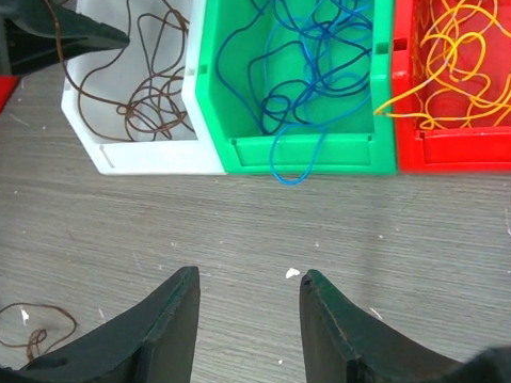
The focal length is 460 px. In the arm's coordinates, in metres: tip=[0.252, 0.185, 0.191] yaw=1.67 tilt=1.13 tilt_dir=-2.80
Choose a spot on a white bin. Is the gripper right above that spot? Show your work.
White bin: pixel (184, 154)
Where the gripper would land: (369, 297)
Error right in the picture ≈ -0.120 m
Error up in the picture ≈ 0.104 m
Picture right, in the arm's axes = (cos(yaw), sin(yaw)) = (cos(1.67), sin(1.67)) = (-0.099, 0.995)
Picture up, in the arm's axes = (-sin(yaw), cos(yaw)) = (-0.995, -0.099)
Move = error right × picture right + error up × picture up = -0.120 × (-0.099, 0.995) + 0.104 × (-0.995, -0.099) = (-0.092, -0.130) m
Goal = tip + move = (0.252, 0.185) + (-0.092, -0.130) = (0.160, 0.055) m
Distance to move = √((-0.092)² + (-0.130)²) = 0.159 m
Lined up (within 0.02 m)? 0.159 ≥ 0.02, so no
